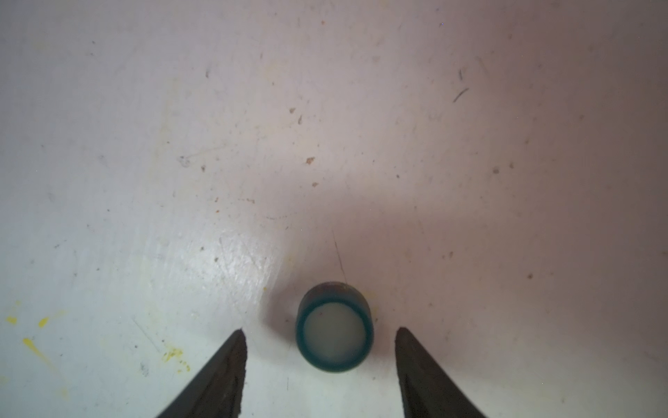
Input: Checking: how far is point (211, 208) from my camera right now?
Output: around 0.103m
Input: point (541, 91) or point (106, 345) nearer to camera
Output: point (541, 91)
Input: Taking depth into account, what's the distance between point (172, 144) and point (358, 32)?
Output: around 0.087m
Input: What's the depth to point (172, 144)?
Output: around 0.100m
